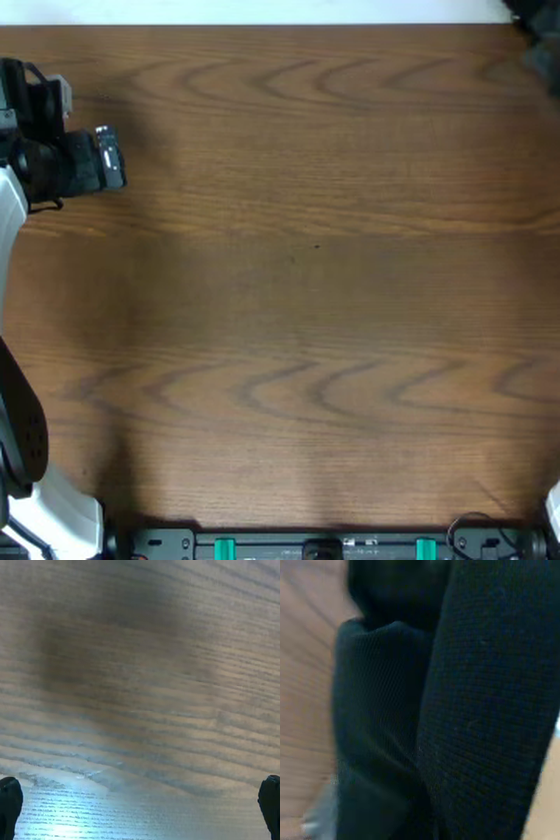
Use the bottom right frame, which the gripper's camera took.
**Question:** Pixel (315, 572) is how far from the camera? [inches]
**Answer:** 10.4 inches

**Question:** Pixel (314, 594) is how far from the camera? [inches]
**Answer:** 10.4 inches

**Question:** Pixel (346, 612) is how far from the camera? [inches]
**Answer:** 11.3 inches

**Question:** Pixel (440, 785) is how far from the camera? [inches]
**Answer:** 2.6 inches

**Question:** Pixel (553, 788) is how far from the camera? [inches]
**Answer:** 20.0 inches

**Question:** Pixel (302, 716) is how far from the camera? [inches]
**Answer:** 10.8 inches

